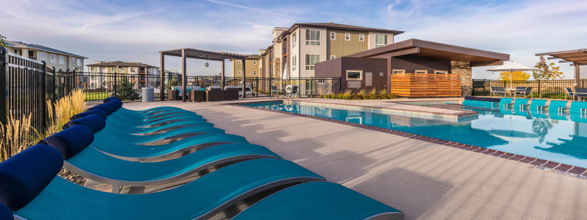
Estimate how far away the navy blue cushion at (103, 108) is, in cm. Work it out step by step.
Endpoints: (89, 108), (113, 112)
Actual size ≈ 34.7 cm
Size in the image = √((113 - 89)² + (112 - 108)²) = 24 px
Focal length ≈ 270 px
Distance = focal length · actual size / size in the image = 270 · 34.7 / 24 = 390.4 cm
